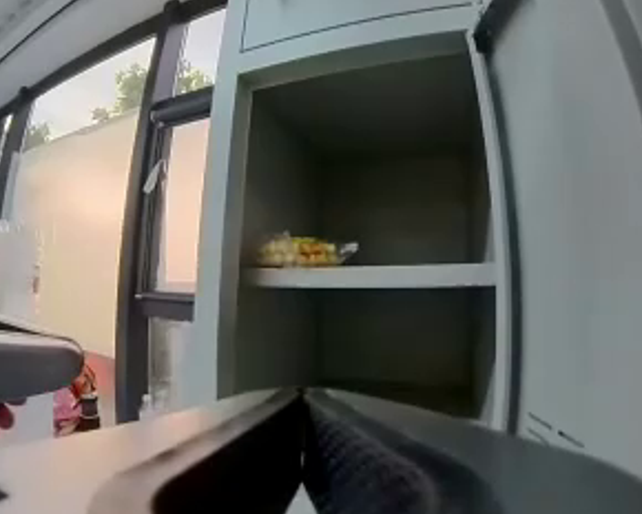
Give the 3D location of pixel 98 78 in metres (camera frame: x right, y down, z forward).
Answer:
(-1.366, -1.059, 1.623)

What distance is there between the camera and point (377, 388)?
0.611 m

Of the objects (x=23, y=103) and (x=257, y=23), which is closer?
(x=257, y=23)

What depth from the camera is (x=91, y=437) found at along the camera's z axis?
0.066 metres

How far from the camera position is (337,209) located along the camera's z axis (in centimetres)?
69.9

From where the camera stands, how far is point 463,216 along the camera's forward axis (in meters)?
0.614

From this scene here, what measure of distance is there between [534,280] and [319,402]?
18.1 cm

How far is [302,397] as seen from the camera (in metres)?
0.108

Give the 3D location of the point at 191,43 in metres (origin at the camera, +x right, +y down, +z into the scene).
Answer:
(-0.642, -1.044, 1.378)

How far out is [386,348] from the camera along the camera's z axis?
64.6 cm

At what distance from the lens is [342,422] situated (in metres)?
0.091

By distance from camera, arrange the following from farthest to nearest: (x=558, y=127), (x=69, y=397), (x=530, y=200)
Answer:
1. (x=69, y=397)
2. (x=530, y=200)
3. (x=558, y=127)

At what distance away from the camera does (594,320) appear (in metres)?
0.142

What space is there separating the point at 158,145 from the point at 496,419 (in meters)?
1.478

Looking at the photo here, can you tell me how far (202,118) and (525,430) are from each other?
1.399 m

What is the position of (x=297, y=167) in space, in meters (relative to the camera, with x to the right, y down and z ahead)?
(-0.039, -0.149, 0.540)

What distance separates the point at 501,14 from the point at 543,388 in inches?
10.92

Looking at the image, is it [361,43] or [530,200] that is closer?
[530,200]

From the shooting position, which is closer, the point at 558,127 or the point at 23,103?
the point at 558,127

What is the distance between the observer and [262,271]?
35.0cm

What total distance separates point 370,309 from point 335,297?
0.247 ft

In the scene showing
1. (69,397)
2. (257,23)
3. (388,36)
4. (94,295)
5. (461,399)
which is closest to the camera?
(388,36)

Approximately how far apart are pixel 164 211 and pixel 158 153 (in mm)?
256
